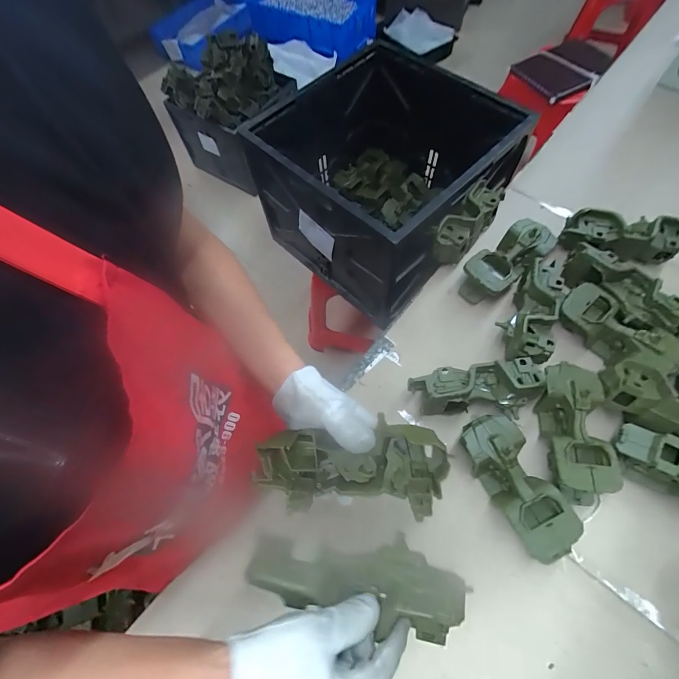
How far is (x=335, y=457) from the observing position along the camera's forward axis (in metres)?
0.333

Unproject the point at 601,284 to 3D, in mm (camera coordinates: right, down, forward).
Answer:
(427, -90, 571)

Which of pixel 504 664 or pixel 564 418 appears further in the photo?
pixel 564 418

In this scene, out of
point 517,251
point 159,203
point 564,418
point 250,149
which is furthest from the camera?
point 250,149

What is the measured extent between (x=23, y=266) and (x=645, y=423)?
0.676 metres

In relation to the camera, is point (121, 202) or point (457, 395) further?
point (457, 395)

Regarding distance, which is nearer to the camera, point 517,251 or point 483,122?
point 517,251

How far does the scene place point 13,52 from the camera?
0.151m

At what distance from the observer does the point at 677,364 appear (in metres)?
0.508

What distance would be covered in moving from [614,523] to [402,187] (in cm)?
83.3

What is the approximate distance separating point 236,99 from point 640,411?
168.9cm

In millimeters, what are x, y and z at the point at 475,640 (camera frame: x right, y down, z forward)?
(169, 375, 437)

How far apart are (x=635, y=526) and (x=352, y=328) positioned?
0.866 meters

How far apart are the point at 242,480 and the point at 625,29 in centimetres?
273.5

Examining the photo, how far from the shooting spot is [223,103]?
144.7 centimetres

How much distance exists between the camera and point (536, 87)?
115.2 cm

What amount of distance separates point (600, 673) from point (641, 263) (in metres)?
0.618

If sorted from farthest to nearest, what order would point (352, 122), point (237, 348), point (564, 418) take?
point (352, 122), point (564, 418), point (237, 348)

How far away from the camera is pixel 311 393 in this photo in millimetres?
334

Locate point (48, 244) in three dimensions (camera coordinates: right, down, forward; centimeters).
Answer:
(-13.9, -4.5, 16.7)

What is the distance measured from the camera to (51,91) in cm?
16.2

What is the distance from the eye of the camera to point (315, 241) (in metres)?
0.787

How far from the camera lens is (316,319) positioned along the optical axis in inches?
48.93
